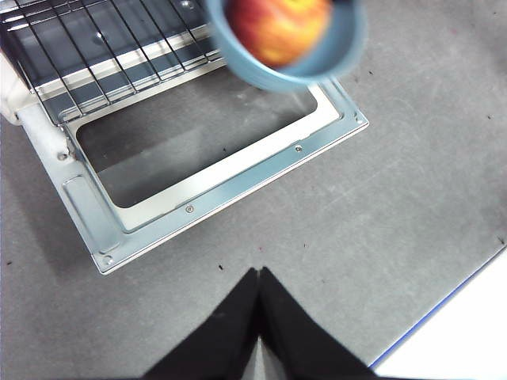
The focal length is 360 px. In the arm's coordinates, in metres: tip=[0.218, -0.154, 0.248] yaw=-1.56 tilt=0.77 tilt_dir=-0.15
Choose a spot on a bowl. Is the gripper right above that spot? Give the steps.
Bowl: at (337, 51)
Going straight down, the gripper lands at: (224, 320)
Gap right in the image ≈ 0.077 m
Gap up in the image ≈ 0.197 m
Image right, in the arm's axes = (cos(yaw), sin(yaw)) = (cos(-1.56), sin(-1.56)) = (0.011, -1.000)
Image up, in the arm's axes = (-sin(yaw), cos(yaw)) = (1.000, 0.011)
Move = gap right × image right + gap up × image up = 0.077 × (0.011, -1.000) + 0.197 × (1.000, 0.011) = (0.198, -0.075) m
Goal = tip + move = (0.218, -0.154) + (0.198, -0.075) = (0.416, -0.229) m
Length of the move = √(0.198² + (-0.075)²) = 0.212 m
Lined up (within 0.02 m)? 0.212 ≥ 0.02, so no
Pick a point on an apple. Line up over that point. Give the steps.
Apple: at (279, 31)
Going straight down, the gripper lands at: (224, 320)
Gap right in the image ≈ 0.026 m
Gap up in the image ≈ 0.195 m
Image right, in the arm's axes = (cos(yaw), sin(yaw)) = (cos(-1.56), sin(-1.56)) = (0.011, -1.000)
Image up, in the arm's axes = (-sin(yaw), cos(yaw)) = (1.000, 0.011)
Move = gap right × image right + gap up × image up = 0.026 × (0.011, -1.000) + 0.195 × (1.000, 0.011) = (0.195, -0.024) m
Goal = tip + move = (0.218, -0.154) + (0.195, -0.024) = (0.413, -0.178) m
Length of the move = √(0.195² + (-0.024)²) = 0.196 m
Lined up before the move (within 0.02 m)? 0.196 ≥ 0.02, so no
